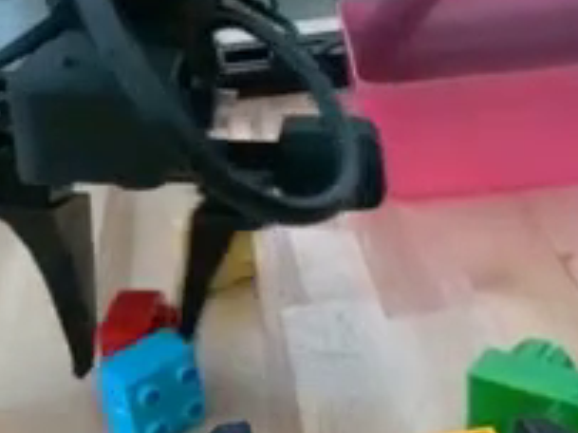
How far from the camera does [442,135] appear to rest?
0.469 m

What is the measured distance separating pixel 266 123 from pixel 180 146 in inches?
13.52

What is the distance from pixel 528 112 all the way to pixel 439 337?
0.478ft

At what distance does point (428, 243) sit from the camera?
1.471 feet

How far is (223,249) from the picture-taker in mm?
342

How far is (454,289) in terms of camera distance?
0.411 metres

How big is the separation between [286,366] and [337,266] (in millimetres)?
81

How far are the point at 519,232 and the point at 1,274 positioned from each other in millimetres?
257

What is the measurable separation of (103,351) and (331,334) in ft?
0.314

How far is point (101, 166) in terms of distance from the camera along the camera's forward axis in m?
0.274

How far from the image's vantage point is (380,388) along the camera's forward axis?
1.154 feet

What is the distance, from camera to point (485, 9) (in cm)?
62.1

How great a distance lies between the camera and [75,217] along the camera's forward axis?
1.154 feet

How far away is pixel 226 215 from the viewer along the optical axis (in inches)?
13.24

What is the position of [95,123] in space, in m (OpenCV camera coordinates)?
(-0.055, -0.026, 0.268)

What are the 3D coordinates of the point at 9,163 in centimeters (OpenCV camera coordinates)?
(-10.0, -1.8, 33.5)

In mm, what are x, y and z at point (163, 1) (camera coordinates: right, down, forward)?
(-38, -64, 285)
